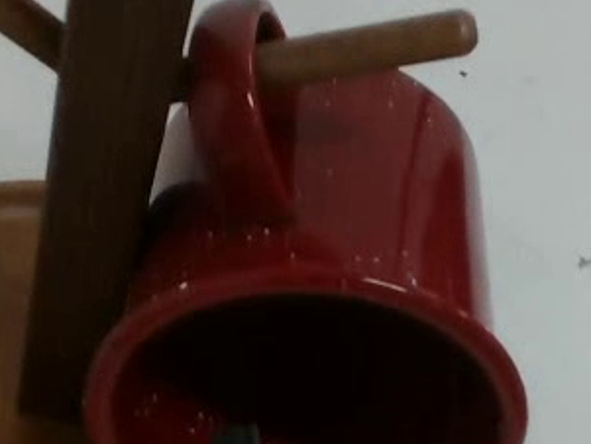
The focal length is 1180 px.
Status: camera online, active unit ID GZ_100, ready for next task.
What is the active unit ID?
GZ_100
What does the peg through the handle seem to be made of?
It seems to be made of wood.
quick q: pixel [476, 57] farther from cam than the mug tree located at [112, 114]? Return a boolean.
true
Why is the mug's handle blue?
It isn't blue; the handle is red.
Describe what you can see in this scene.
A glossy red mug hangs by its handle from a wooden peg on a dark brown post, with its open end facing the camera. Behind it is a pale, plain surface with a few small dark specks.
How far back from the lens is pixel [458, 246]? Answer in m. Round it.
0.26m
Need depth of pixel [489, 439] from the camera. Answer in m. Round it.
0.27m
